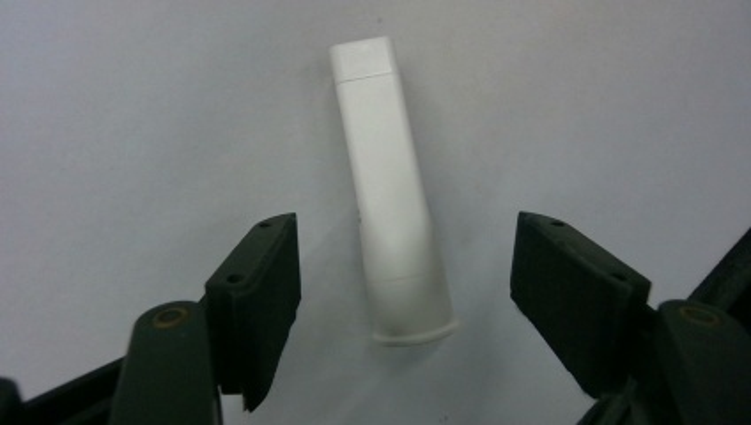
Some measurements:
Operator: What is the longest measurement of the white tube at pixel (395, 204)? Give it in centimetres. Reply in plain English.
Robot: 8.9 cm end to end.
Operator: the white tube at pixel (395, 204), width
Give it in centimetres. Reply in plain English.
Robot: Around 1.9 cm, I'd say.
Operator: what depth is the white tube at pixel (395, 204) at
Give it in centimetres. Reply in plain English.
Robot: The depth is 11.0 cm.
